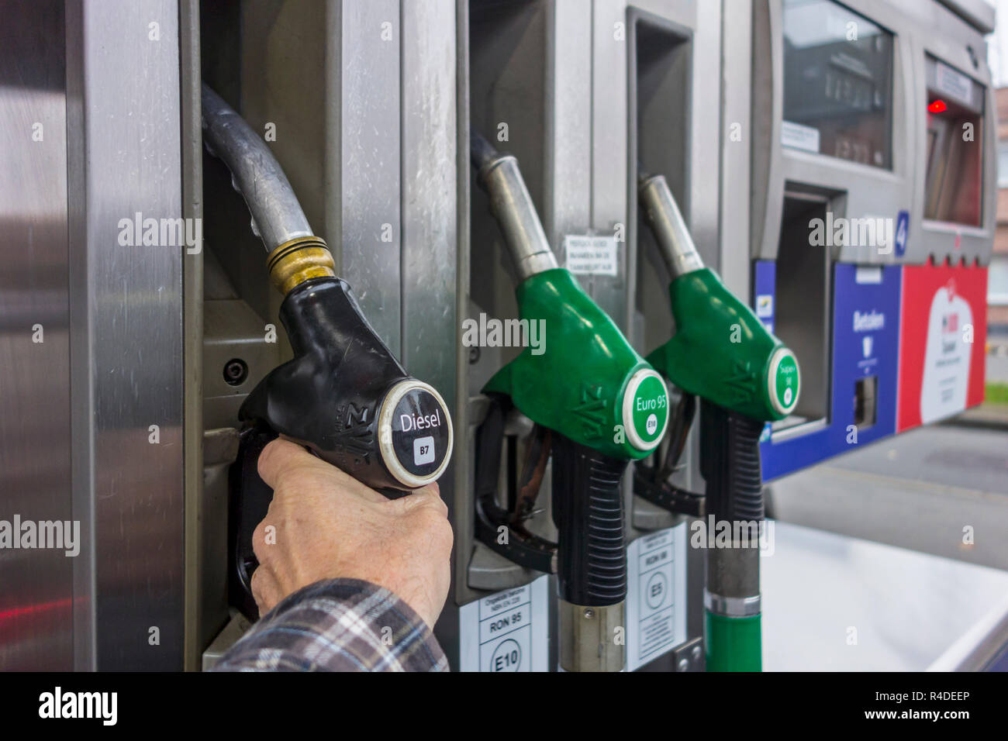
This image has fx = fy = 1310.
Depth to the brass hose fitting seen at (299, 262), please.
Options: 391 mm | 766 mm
766 mm

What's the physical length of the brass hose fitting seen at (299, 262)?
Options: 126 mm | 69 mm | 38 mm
38 mm

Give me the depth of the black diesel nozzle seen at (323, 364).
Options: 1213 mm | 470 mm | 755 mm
755 mm

